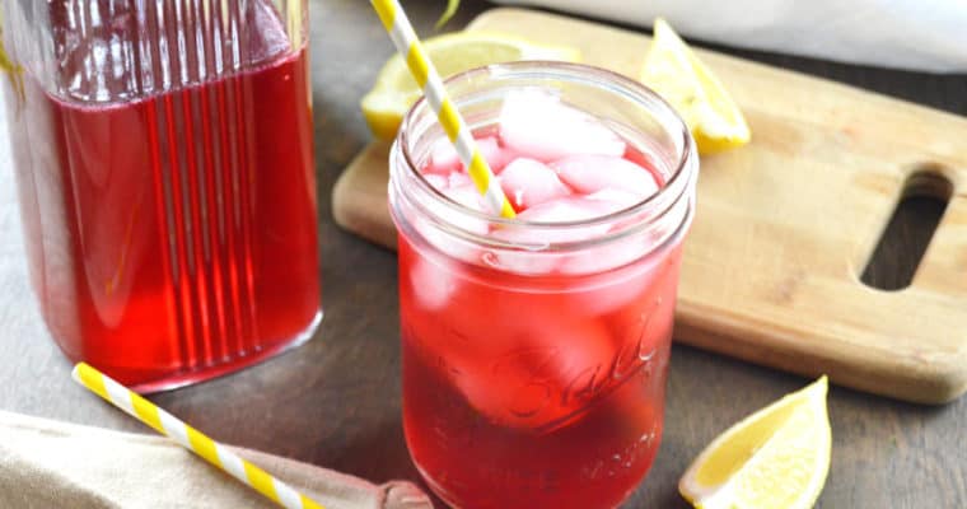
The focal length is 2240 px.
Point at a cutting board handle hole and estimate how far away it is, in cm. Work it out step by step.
Location: (906, 237)
Endpoints: (879, 288), (940, 167)
Span in pixels = sqrt((940 - 879)^2 + (288 - 167)^2) = 136 px
True span: about 4.6 cm
Depth = focal length * true span / span in pixels = 2240 * 4.6 / 136 = 75.8 cm
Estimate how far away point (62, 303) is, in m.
0.668
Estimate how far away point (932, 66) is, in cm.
84.4
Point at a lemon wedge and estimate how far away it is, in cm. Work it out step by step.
Location: (445, 62)
Endpoints: (361, 106), (570, 47)
Span in pixels = sqrt((570 - 361)^2 + (106 - 47)^2) = 217 px
True span: about 7.6 cm
Depth = focal length * true span / span in pixels = 2240 * 7.6 / 217 = 78.5 cm
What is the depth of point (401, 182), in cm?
60.2
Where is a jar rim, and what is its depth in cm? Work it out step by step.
Location: (571, 75)
Endpoints: (398, 139), (694, 144)
Span in pixels = sqrt((694 - 398)^2 + (144 - 139)^2) = 296 px
True span: about 8.3 cm
Depth = focal length * true span / span in pixels = 2240 * 8.3 / 296 = 62.8 cm
